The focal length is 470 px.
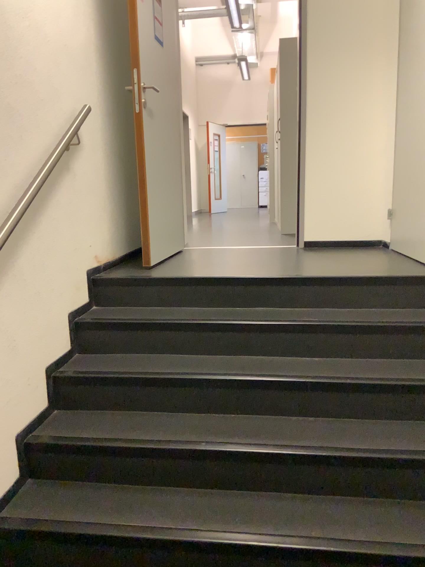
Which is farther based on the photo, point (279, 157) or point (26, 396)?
point (279, 157)

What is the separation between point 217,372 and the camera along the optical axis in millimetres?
2053

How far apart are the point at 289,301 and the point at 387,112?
1816 millimetres

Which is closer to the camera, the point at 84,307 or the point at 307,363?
the point at 307,363

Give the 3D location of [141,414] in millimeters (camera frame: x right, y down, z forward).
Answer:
(-301, 590, 2020)

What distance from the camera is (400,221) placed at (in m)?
3.15

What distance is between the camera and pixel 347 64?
3338 mm

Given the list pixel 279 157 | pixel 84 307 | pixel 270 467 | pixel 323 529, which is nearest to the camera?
pixel 323 529

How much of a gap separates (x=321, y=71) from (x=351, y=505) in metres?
2.86

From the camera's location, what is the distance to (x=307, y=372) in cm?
201

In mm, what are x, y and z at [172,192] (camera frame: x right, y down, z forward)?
(-254, -552, 3061)

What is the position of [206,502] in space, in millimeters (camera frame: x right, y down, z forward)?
(-21, 812, 1688)

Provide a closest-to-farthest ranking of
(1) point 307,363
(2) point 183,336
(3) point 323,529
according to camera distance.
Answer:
(3) point 323,529 → (1) point 307,363 → (2) point 183,336

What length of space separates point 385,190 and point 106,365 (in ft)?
7.83

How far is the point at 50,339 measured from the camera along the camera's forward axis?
2.09 m

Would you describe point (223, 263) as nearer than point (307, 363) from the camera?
No

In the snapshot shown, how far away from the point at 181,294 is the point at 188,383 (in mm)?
577

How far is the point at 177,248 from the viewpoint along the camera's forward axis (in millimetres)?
3131

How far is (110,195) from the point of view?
2.95 metres

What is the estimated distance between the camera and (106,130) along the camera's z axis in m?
2.85

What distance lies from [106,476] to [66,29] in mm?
2029

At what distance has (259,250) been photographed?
337 centimetres

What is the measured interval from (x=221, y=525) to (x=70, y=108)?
193 centimetres
